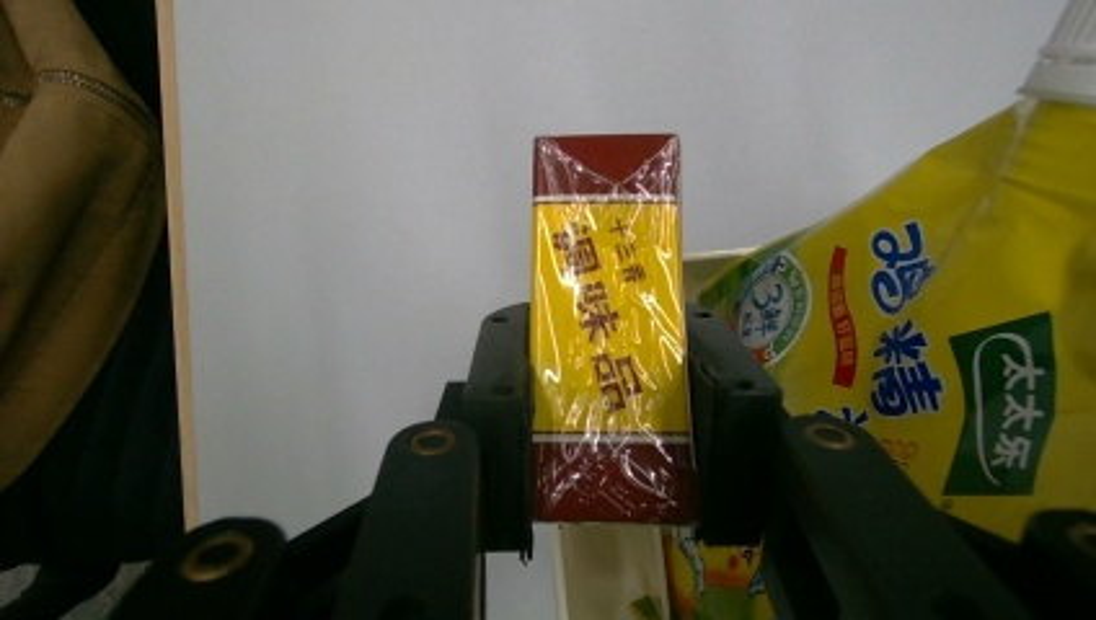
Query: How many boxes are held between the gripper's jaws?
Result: The gripper is holding one box.
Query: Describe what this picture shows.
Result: A black robotic gripper holds a small red and yellow box wrapped in clear plastic above a white surface, with a yellow pouch with a white cap on the right and brown fabric at the left edge.
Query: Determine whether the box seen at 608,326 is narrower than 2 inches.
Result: Yes.
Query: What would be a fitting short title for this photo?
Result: Gripper holding a seasoning box
